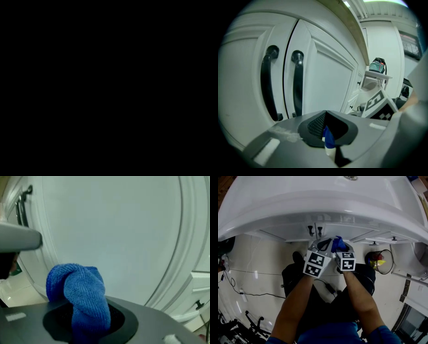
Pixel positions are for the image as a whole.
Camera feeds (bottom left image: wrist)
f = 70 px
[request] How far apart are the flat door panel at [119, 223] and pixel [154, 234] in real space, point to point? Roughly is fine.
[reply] 47 mm or so.
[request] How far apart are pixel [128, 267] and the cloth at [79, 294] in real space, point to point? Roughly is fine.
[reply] 79 mm or so.
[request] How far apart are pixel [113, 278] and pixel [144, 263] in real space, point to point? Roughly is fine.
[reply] 56 mm or so.
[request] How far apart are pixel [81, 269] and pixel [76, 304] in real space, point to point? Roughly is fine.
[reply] 44 mm or so.
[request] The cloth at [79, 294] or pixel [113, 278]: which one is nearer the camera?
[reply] The cloth at [79, 294], by the look of it.
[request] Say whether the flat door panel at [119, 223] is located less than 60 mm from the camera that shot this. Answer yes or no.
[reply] No.
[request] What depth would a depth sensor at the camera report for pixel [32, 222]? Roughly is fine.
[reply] That's 89 mm.
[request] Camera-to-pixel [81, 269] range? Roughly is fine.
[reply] Its depth is about 77 mm.
